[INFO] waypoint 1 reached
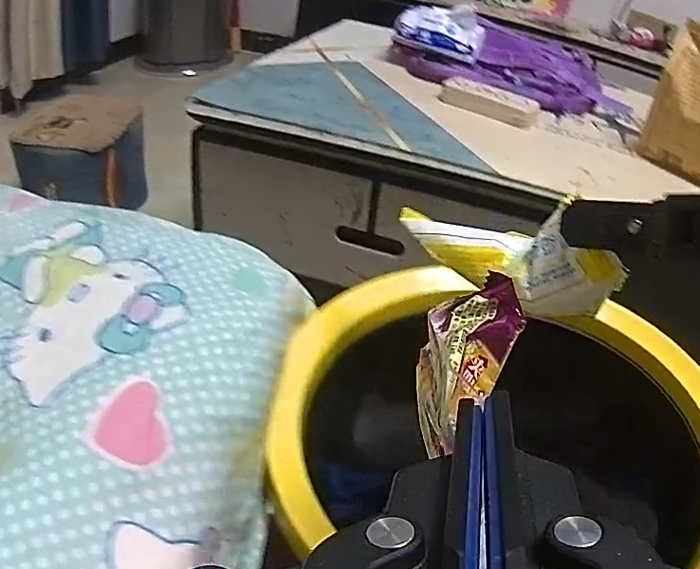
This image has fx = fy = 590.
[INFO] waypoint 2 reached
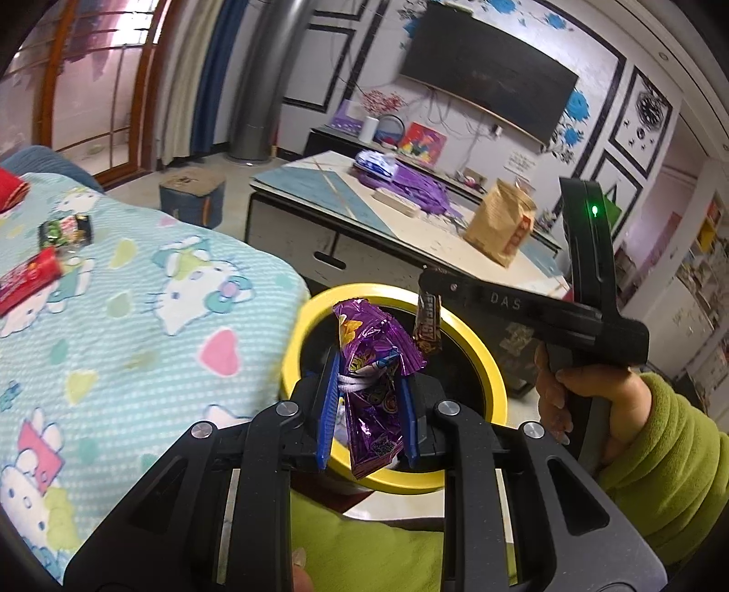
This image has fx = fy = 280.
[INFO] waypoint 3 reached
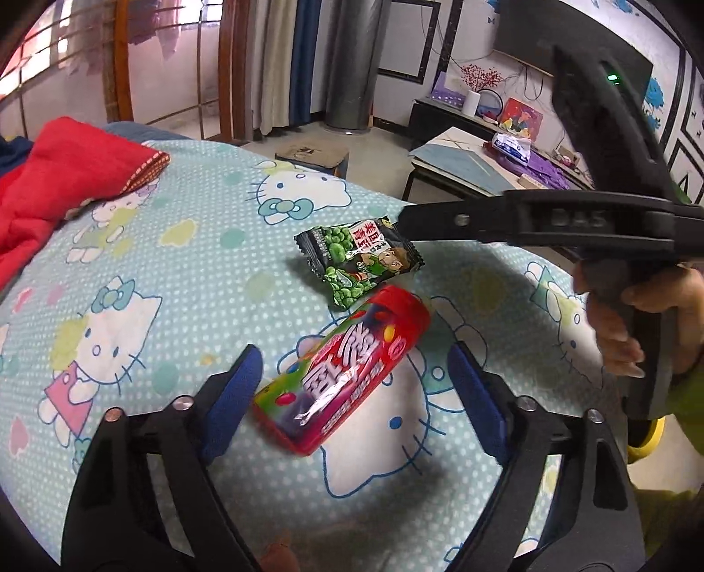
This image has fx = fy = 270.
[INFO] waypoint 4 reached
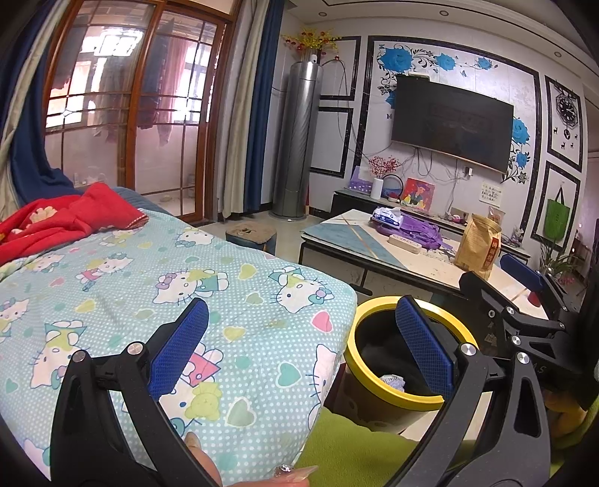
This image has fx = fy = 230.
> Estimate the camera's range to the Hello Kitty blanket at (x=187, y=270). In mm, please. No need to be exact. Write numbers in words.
three hundred sixty-two millimetres
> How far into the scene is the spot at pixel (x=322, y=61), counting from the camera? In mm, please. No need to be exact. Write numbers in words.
two thousand one hundred eighty-nine millimetres
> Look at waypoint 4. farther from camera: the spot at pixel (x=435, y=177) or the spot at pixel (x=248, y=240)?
the spot at pixel (x=435, y=177)
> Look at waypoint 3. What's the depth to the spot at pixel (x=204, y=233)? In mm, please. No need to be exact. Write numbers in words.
one hundred eighty-two millimetres
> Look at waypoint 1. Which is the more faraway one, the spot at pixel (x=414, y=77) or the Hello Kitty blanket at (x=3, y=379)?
the spot at pixel (x=414, y=77)
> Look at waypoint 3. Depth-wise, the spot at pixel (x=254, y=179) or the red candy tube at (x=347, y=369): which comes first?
the red candy tube at (x=347, y=369)
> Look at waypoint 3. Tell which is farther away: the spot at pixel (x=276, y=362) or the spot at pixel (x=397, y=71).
the spot at pixel (x=397, y=71)
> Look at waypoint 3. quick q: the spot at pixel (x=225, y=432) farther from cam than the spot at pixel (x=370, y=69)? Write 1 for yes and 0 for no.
0
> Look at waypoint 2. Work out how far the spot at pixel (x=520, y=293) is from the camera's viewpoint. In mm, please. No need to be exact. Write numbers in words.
one hundred thirty-six millimetres
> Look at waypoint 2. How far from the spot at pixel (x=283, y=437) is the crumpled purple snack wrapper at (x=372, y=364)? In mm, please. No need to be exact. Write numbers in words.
forty-nine millimetres
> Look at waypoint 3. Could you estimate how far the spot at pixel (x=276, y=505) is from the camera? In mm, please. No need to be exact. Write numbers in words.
eighty-one millimetres
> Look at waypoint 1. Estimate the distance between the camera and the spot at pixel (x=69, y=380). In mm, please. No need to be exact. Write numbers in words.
two hundred nine millimetres
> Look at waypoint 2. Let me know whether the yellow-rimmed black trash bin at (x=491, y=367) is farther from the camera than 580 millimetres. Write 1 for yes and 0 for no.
0
